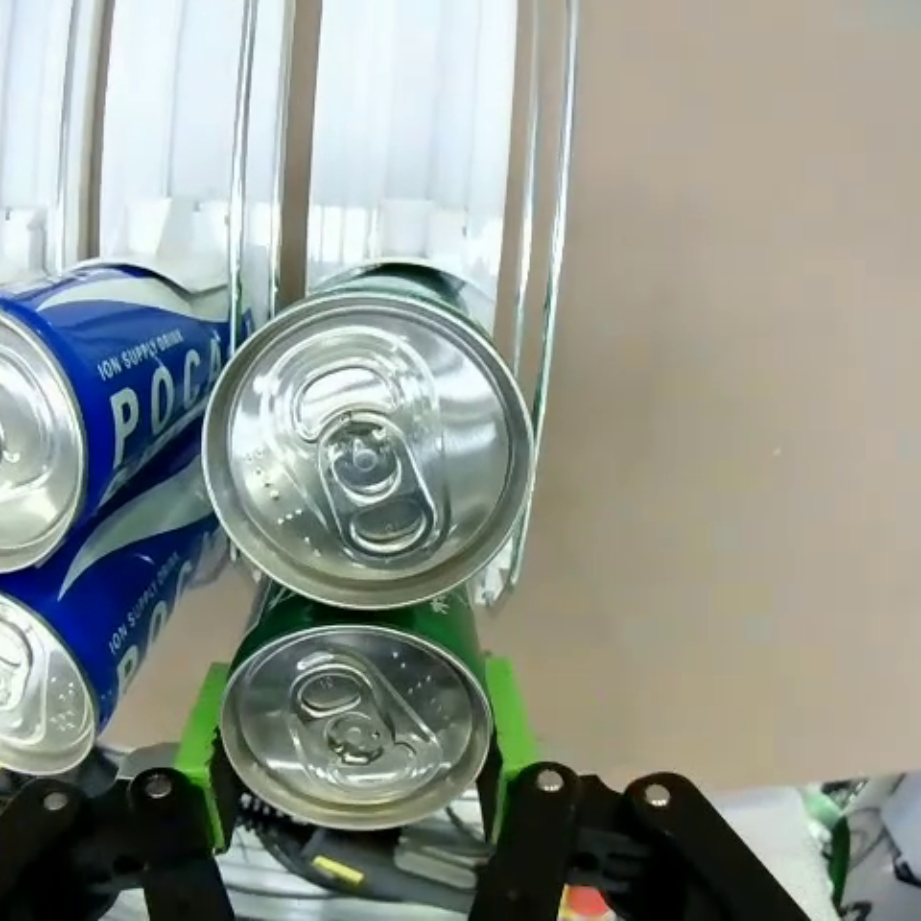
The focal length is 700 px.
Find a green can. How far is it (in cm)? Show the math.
Location: (355, 714)
Opposite edges: (224, 703), (490, 714)
Size in the image = √((490 - 224)² + (714 - 703)²) = 266 px
Real size ≈ 4.5 cm
Distance from the camera = focal length · real size / size in the image = 700 · 4.5 / 266 = 11.8 cm
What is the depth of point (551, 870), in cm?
8.1
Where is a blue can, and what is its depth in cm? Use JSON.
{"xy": [22, 661], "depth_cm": 12.4}
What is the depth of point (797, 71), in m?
0.192
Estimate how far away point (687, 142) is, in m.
0.207
